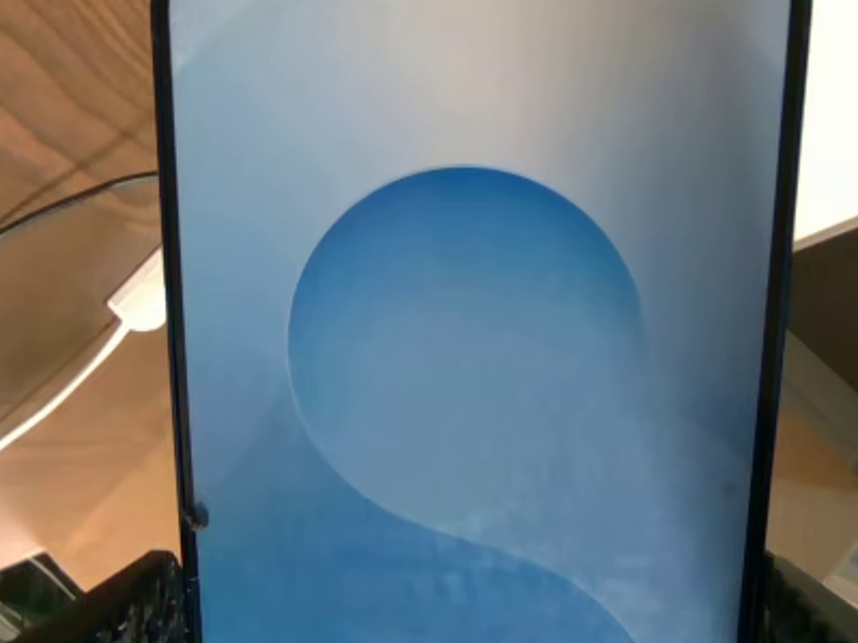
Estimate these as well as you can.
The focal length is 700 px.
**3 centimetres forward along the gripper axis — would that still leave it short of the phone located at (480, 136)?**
No

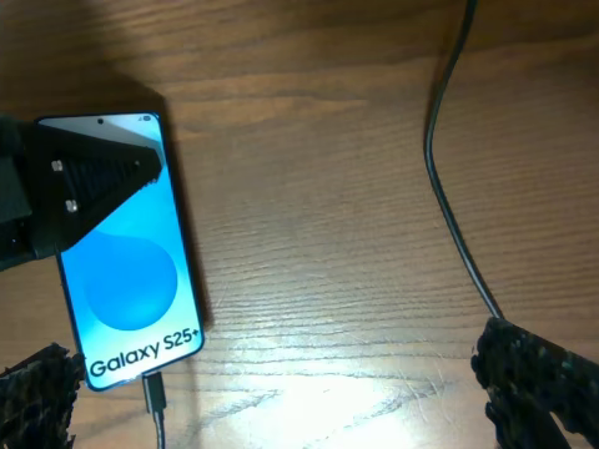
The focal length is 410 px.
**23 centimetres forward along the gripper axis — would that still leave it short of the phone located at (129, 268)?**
No

